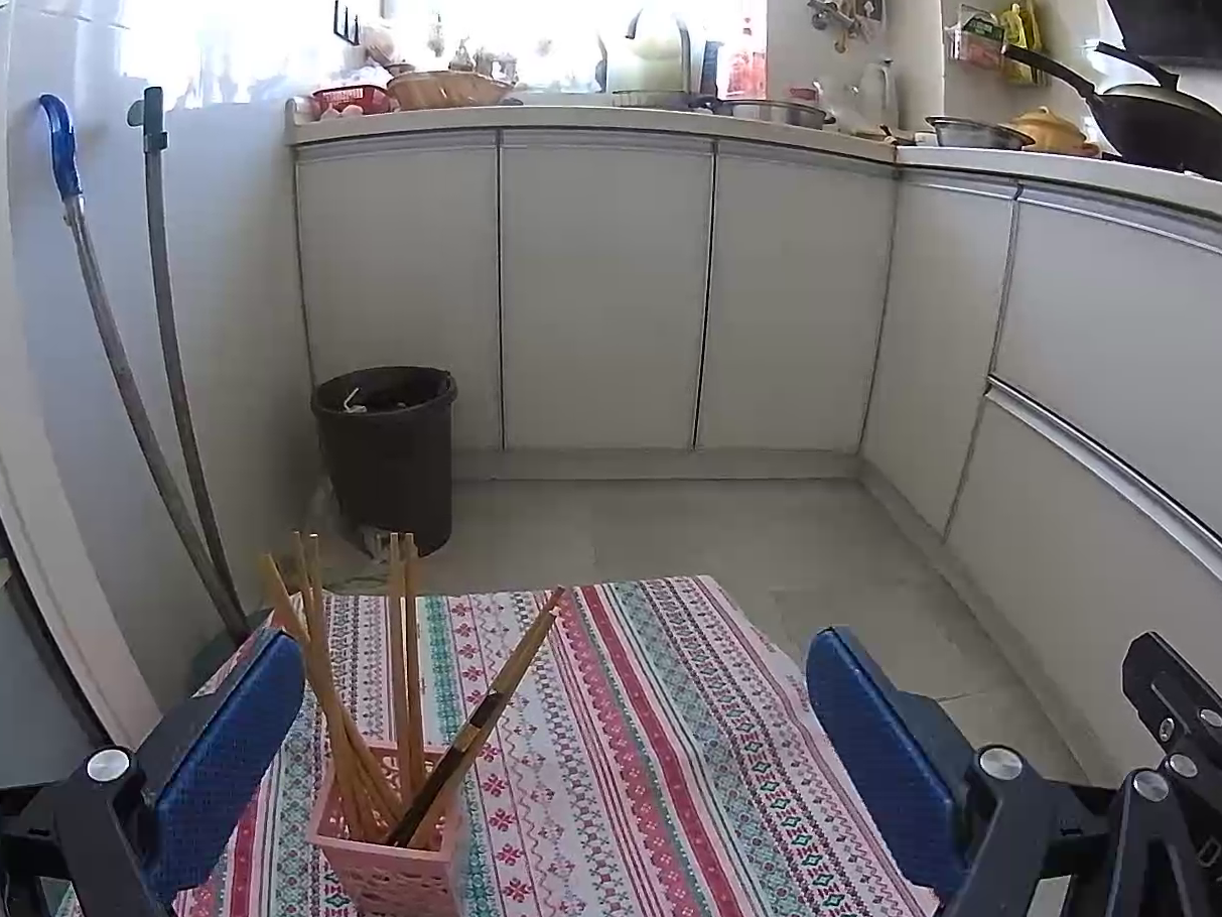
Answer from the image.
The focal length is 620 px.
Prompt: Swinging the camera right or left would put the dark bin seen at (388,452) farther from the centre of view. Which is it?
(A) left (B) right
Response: B

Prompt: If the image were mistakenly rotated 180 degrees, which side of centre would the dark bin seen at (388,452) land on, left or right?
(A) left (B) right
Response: B

